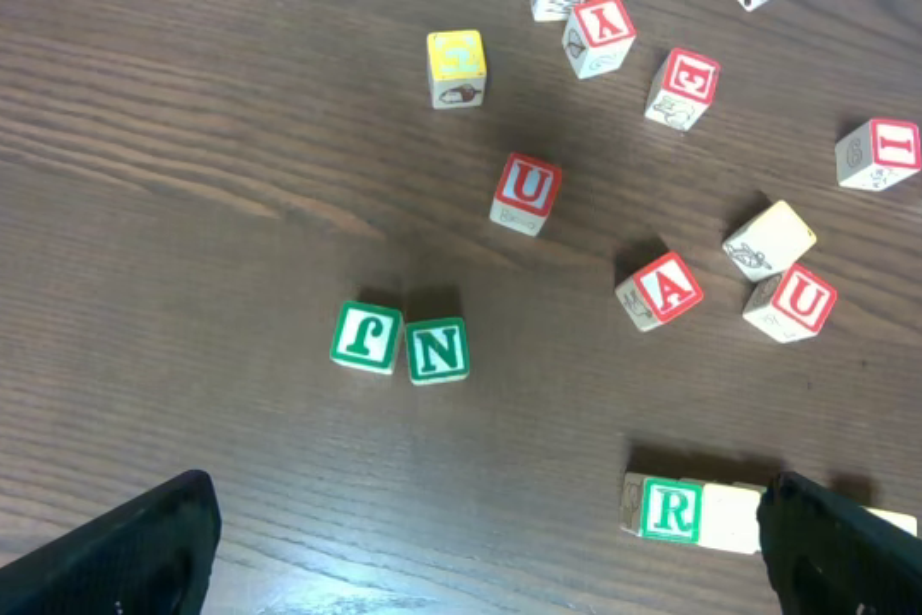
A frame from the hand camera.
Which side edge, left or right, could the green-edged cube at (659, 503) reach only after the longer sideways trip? left
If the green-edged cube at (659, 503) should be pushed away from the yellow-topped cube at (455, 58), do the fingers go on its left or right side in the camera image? left
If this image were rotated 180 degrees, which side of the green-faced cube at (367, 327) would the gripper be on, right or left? left
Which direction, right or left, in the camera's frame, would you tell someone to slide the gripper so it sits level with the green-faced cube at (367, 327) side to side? left
